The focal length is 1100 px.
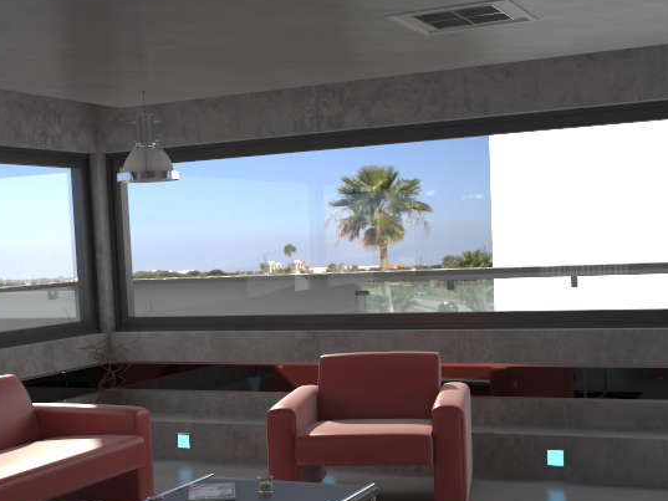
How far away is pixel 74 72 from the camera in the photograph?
617cm

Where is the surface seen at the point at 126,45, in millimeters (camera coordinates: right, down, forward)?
(-1016, -999, 5446)

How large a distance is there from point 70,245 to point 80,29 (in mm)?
4234

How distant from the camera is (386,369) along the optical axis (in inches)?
284

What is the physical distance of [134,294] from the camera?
9.26 metres

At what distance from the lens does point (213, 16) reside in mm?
4891

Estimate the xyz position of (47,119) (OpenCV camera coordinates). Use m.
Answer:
(-2.22, -1.01, 8.58)

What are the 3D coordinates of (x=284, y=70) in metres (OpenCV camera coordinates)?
(-0.29, -1.04, 6.48)

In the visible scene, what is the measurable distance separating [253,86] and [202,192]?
2055mm

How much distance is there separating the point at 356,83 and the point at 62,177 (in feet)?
8.38

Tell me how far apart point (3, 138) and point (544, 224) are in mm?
3962

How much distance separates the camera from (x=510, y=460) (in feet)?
24.2

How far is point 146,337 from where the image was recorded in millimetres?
9004

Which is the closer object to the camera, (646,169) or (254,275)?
(646,169)

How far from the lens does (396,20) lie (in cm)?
517

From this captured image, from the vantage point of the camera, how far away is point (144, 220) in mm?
9198

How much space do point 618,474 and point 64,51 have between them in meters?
4.30

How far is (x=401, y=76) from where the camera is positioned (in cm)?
806

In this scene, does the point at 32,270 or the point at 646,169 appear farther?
the point at 32,270

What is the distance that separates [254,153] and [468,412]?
9.79ft

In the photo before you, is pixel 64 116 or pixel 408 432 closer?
pixel 408 432

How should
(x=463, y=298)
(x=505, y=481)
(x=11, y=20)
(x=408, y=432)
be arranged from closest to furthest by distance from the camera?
1. (x=11, y=20)
2. (x=408, y=432)
3. (x=505, y=481)
4. (x=463, y=298)

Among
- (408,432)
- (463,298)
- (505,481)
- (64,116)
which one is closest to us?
(408,432)
